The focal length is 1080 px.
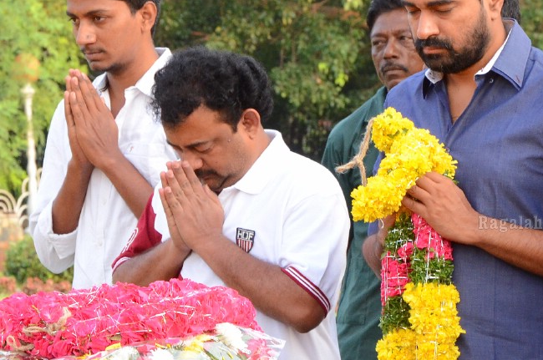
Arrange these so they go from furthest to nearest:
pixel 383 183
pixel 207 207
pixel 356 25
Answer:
1. pixel 356 25
2. pixel 207 207
3. pixel 383 183

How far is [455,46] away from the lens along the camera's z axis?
2.90m

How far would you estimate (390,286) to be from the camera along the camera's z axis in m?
2.91

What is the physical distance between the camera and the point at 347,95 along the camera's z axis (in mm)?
18322

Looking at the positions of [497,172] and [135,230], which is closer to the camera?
[497,172]

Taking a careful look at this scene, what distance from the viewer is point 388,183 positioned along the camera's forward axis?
9.05 ft

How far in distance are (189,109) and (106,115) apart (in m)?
0.60

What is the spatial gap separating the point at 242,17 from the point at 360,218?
47.5 ft

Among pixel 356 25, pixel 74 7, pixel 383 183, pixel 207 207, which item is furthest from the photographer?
pixel 356 25

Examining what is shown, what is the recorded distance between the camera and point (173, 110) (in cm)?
329

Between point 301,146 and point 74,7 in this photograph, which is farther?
point 301,146

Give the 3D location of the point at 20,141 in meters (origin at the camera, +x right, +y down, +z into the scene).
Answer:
(-4.15, -0.64, 17.71)

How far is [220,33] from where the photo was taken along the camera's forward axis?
17.0 meters

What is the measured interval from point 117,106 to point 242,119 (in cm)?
77

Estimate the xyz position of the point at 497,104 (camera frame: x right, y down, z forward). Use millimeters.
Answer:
(597, -199, 2928)

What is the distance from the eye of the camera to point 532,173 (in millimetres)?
2830

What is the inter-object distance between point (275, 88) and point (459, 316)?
46.5 feet

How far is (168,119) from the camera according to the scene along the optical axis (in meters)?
3.30

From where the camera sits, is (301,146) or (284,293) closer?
(284,293)

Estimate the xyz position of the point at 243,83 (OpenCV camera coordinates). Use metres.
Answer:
(-0.09, -0.30, 3.38)

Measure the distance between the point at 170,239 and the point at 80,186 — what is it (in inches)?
23.9

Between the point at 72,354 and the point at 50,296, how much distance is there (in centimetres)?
26

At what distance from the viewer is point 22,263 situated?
548 inches
